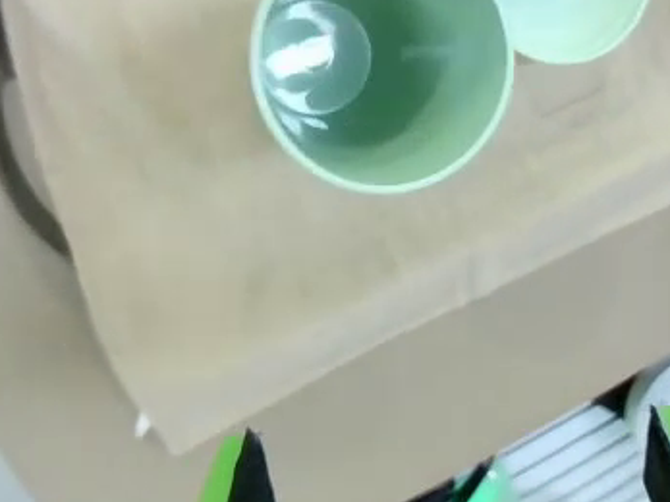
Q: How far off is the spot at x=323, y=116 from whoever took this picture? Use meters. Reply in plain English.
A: From the lens, the spot at x=323, y=116 is about 0.375 meters away.
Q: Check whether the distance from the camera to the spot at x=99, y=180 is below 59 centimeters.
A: yep
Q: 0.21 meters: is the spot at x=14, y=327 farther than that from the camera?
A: yep
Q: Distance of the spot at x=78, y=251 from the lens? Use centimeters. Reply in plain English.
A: The camera is separated from the spot at x=78, y=251 by 35.8 centimeters.
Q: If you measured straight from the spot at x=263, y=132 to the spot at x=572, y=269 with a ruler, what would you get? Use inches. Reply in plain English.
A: The direct distance between the spot at x=263, y=132 and the spot at x=572, y=269 works out to 8.5 inches.
